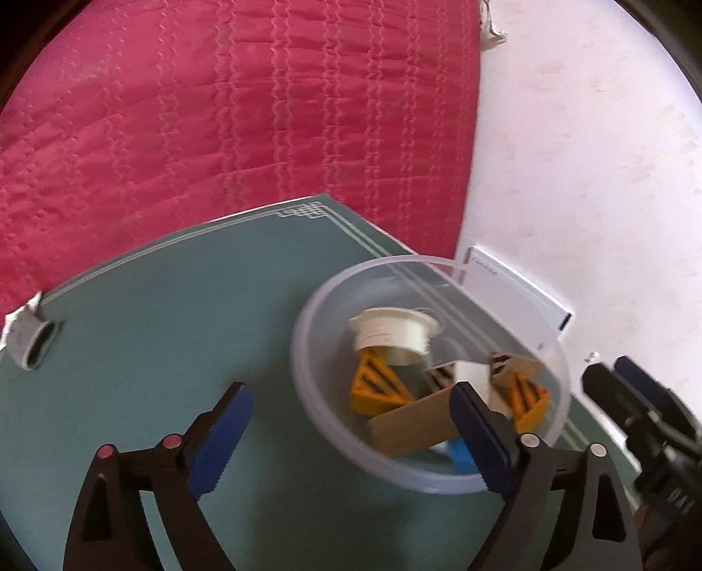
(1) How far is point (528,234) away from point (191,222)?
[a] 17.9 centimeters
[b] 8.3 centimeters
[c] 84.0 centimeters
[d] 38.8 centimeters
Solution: [c] 84.0 centimeters
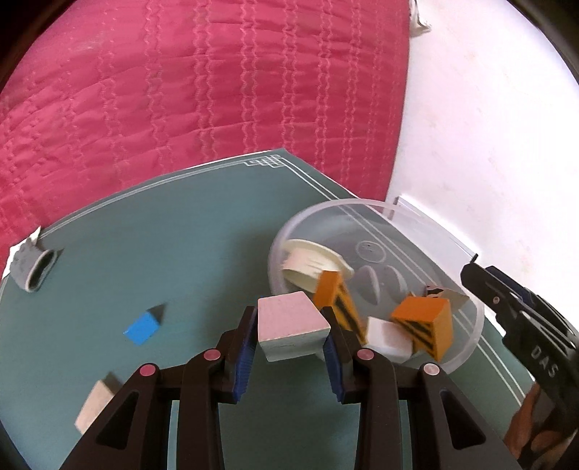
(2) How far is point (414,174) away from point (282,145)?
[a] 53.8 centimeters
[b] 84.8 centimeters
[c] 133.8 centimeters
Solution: [a] 53.8 centimeters
